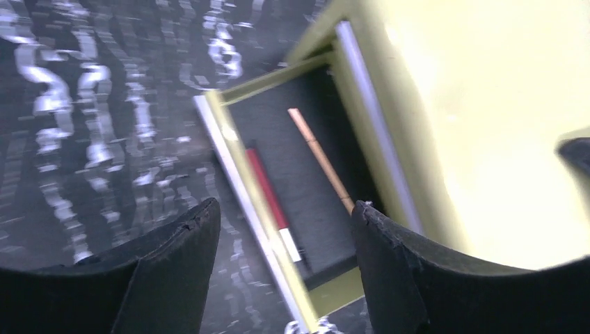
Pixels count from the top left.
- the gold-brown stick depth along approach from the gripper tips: 178 millimeters.
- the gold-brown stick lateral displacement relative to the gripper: Right by 7 millimeters.
